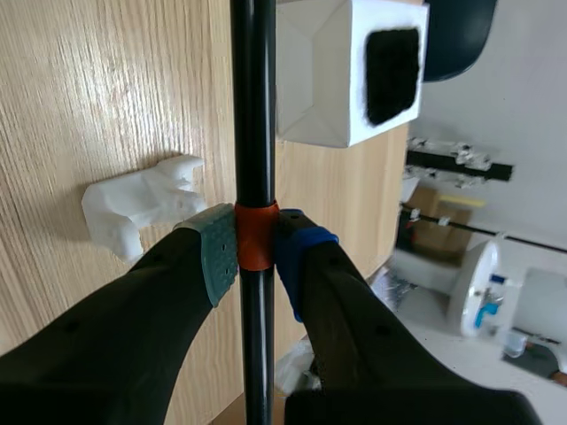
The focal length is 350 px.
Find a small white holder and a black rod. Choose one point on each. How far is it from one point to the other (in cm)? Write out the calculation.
Small white holder: pixel (128, 203), depth ≈ 21.5 cm
Black rod: pixel (252, 17), depth ≈ 8.3 cm
Gap across the image ≈ 10.1 cm
Depth gap = 21.5 − 8.3 = 13.2 cm
Distance = √(gap across the image² + depth gap²) = √(10.1² + 13.2²) = 16.6 cm
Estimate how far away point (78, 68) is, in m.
0.193
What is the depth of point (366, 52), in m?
0.269
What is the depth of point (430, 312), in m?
2.271
